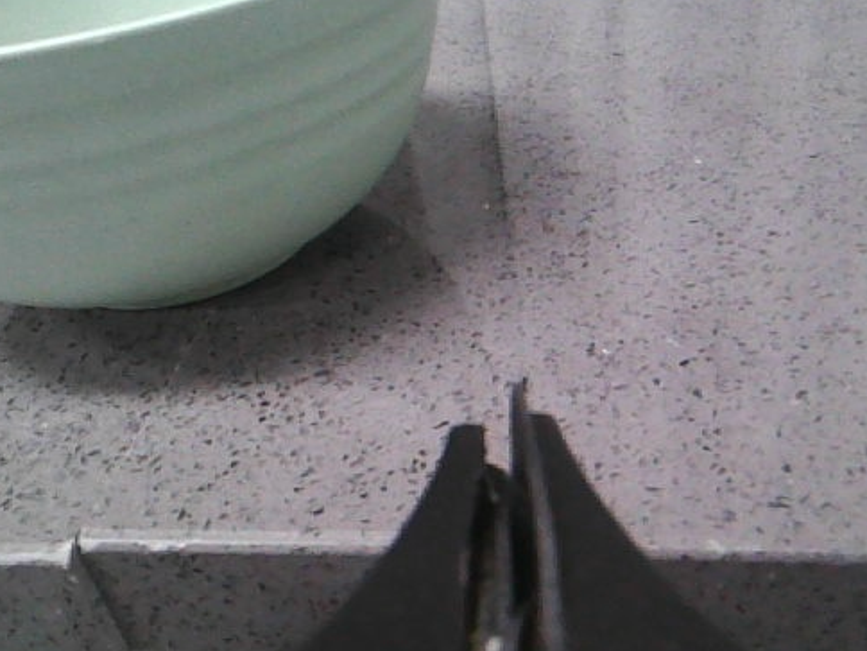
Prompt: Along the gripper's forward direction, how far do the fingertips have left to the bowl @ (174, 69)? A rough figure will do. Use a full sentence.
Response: Along the tool axis, the bowl @ (174, 69) sits beyond the tool tip by 0.08 m.

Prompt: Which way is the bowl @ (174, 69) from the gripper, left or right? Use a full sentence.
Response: To reach the bowl @ (174, 69), the hand has to go left.

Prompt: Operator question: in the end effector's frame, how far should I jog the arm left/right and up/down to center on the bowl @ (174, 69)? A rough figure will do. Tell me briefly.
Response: Go 0.07 m left and 0.04 m up.

